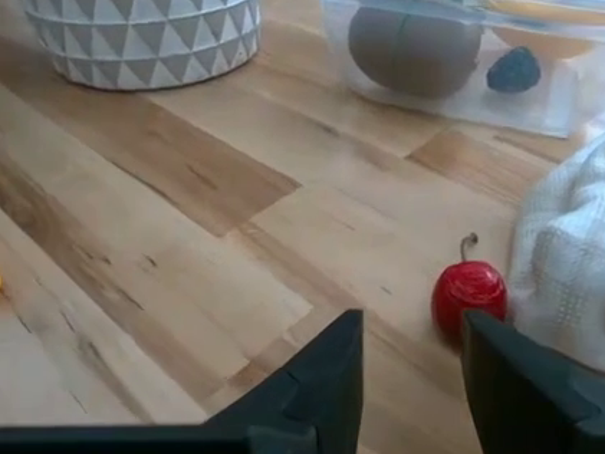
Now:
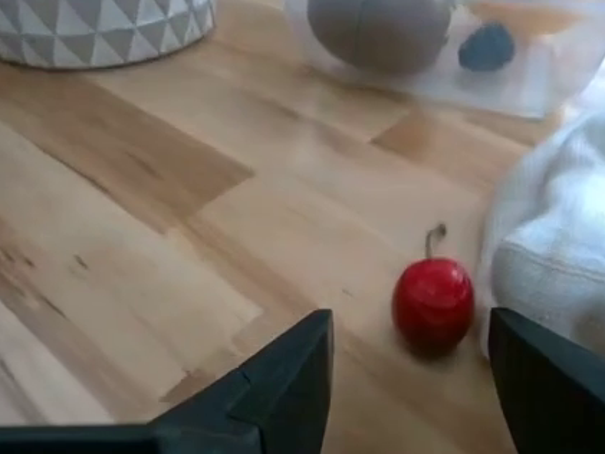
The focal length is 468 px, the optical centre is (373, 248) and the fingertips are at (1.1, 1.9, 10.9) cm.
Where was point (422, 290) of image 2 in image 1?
[459, 289]
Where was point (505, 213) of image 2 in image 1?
[533, 222]
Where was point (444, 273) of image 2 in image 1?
[479, 274]
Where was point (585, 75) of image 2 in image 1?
out of view
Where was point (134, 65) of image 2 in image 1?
[187, 86]
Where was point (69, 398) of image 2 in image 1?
[150, 377]
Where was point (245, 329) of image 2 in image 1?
[298, 322]
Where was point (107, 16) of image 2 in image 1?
[167, 43]
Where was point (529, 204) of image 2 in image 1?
[556, 214]
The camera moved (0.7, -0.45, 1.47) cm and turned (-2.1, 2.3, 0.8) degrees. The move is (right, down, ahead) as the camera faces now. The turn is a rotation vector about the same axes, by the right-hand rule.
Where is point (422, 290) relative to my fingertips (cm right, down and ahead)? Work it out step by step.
In image 1: (459, 289)
Lens distortion: small
Corrected for the turn = (459, 289) rotated by (2.1, -2.3, -0.8) degrees = (440, 270)
Shift in y = 270 − 290 = -20 px
Pixels from centre = 270 − 248 = 22 px
Depth = (focal length × move down − pixels from centre × move ahead) / shift = (468 × (-0.45) − 22 × 1.47) / (-20) = (-210.6 − 32.34) / (-20) = -242.94 / (-20) = 12.1 cm
Right of the camera = (x − centre x) × depth / focal length = (422 − 373) × 12.1 / 468 = 1.3 cm
Down from the camera = (y − centre y) × depth / focal length = (290 − 248) × 12.1 / 468 = 1.1 cm
From the fingertips = (right, down, depth) − fingertips = (1.3, 1.1, 12.1) − (1.1, 1.9, 10.9) = (0.2, -0.8, 1.2) cm
Would closing now pinch that exact spot? maybe
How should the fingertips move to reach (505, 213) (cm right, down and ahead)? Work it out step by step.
In image 1: (533, 222)
Lens distortion: small
Corrected for the turn = (533, 222) rotated by (2.1, -2.3, -0.8) degrees = (512, 203)
Shift in y = 203 − 213 = -10 px
Pixels from centre = 203 − 248 = -45 px
Depth = (focal length × move down − pixels from centre × move ahead) / shift = (468 × (-0.45) − (-45) × 1.47) / (-10) = (-210.6 − (-66.15)) / (-10) = -144.45 / (-10) = 14.4 cm
Right of the camera = (x − centre x) × depth / focal length = (505 − 373) × 14.4 / 468 = 4.1 cm
Down from the camera = (y − centre y) × depth / focal length = (213 − 248) × 14.4 / 468 = -1.1 cm
From the fingertips = (right, down, depth) − fingertips = (4.1, -1.1, 14.4) − (1.1, 1.9, 10.9) = (3.0, -3.0, 3.5) cm
Would closing now pinch that exact spot? no
